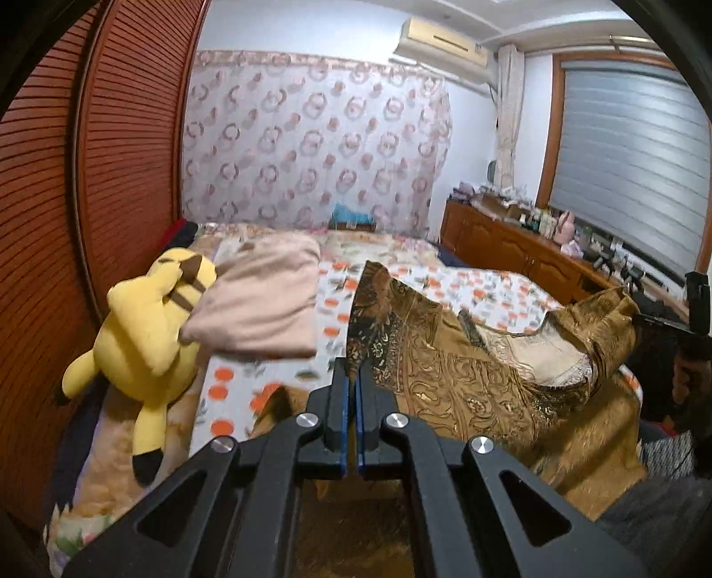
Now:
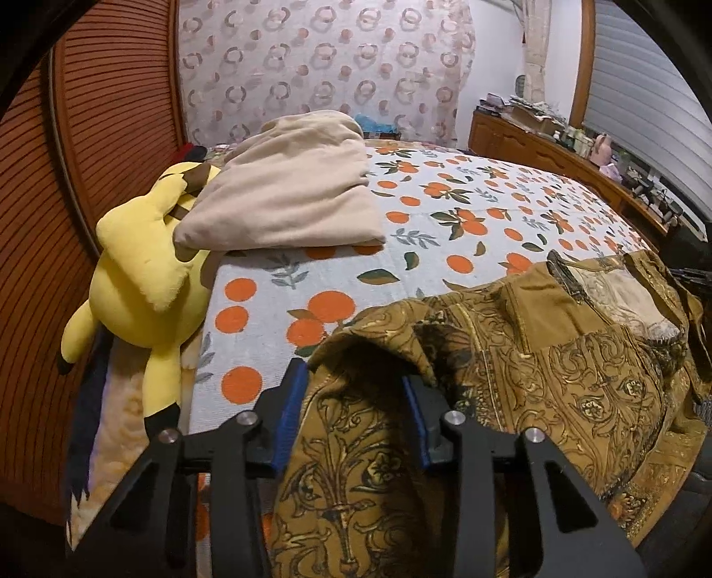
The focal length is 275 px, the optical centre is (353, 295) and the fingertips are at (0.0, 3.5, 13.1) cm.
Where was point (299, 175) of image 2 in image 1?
[266, 299]
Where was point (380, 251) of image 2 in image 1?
[312, 358]
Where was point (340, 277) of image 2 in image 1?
[284, 374]
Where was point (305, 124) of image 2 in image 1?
[275, 252]
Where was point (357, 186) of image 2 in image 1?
[304, 309]
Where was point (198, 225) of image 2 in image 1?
[198, 330]
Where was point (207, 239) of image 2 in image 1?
[203, 340]
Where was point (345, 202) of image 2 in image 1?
[295, 321]
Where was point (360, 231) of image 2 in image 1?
[300, 345]
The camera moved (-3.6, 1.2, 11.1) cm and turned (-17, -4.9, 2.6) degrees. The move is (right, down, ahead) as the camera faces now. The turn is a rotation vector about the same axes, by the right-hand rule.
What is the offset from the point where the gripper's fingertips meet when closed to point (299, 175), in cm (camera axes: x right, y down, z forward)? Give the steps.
Same point in image 1: (266, 299)
Lens distortion: too large to triangulate
Depth by eye ~ 20.5 cm
Right of the camera ~ -4.4 cm
Down from the camera ~ -9.7 cm
From the fingertips = (right, down, depth) - fingertips = (-4.4, -9.7, 20.5) - (0.0, 3.5, 13.1) = (-4.4, -13.2, 7.4) cm
Would closing now pinch that exact spot? no
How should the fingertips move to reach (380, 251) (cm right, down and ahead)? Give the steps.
Same point in image 1: (312, 358)
Lens distortion: small
Without the rotation = (312, 358) rotated by (17, 4.9, -2.6) degrees = (338, 276)
Shift in x = 338 - 380 = -42 px
Pixels from centre = 338 - 353 = -15 px
Depth = (focal length * move right - pixels from centre * move ahead) / shift = (275 * (-3.6) - (-15) * 11.1) / (-42) = (-990 - (-166.5)) / (-42) = -823.5 / (-42) = 19.6 cm
Right of the camera = (x - centre x) * depth / focal length = (380 - 353) * 19.6 / 275 = 1.9 cm
Down from the camera = (y - centre y) * depth / focal length = (251 - 295) * 19.6 / 275 = -3.1 cm
From the fingertips = (right, down, depth) - fingertips = (1.9, -3.1, 19.6) - (0.0, 3.5, 13.1) = (1.9, -6.6, 6.5) cm
Would closing now pinch that exact spot? no
